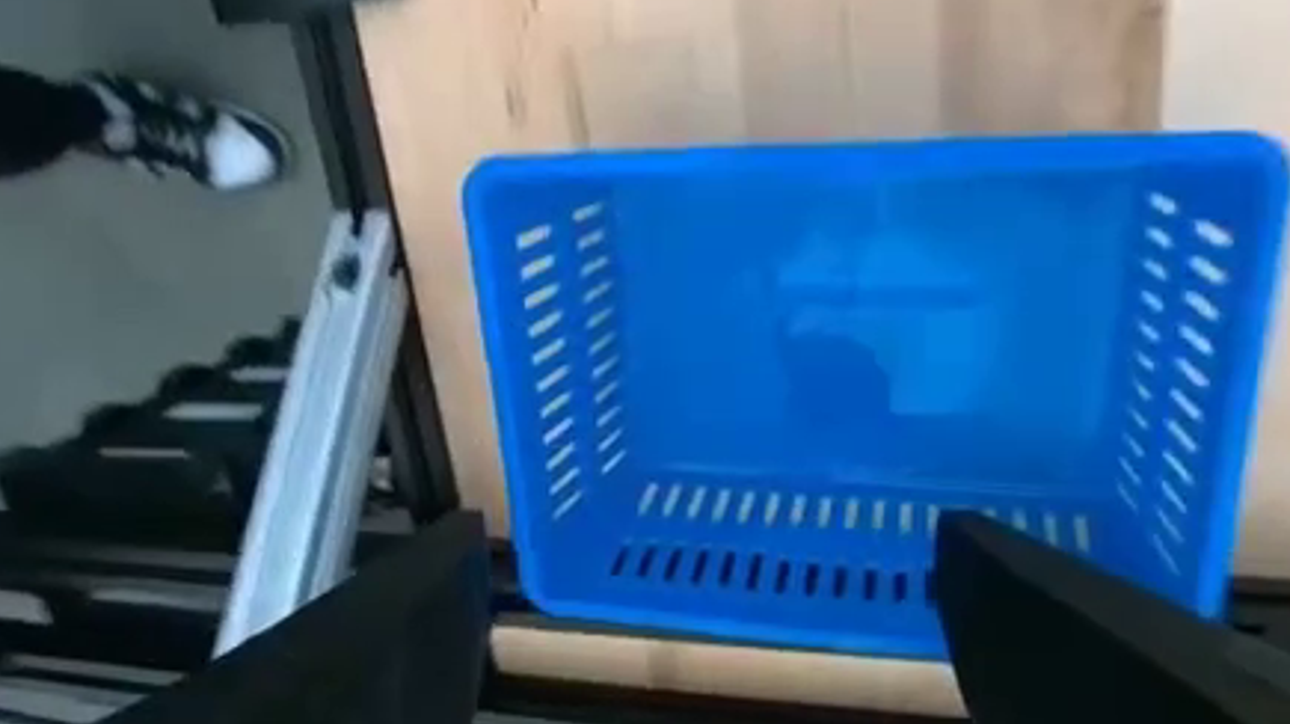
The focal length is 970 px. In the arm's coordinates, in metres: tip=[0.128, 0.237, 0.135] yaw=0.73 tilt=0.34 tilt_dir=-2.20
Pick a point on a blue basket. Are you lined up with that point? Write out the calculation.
Blue basket: at (849, 339)
Where the gripper would land: (877, 221)
Offset right in the image: about -0.003 m
Offset up in the image: about -0.032 m
Image right, in the arm's axes = (cos(yaw), sin(yaw)) = (cos(0.73), sin(0.73)) = (0.745, 0.667)
Image up, in the arm's axes = (-sin(yaw), cos(yaw)) = (-0.667, 0.745)
Move = offset right * image right + offset up * image up = -0.003 * (0.745, 0.667) + (-0.032) * (-0.667, 0.745) = (0.019, -0.026) m
Goal = tip + move = (0.128, 0.237) + (0.019, -0.026) = (0.147, 0.211) m
Distance to move = sqrt(0.019^2 + (-0.026)^2) = 0.032 m
Lined up (within 0.02 m)? 0.032 >= 0.02, so no
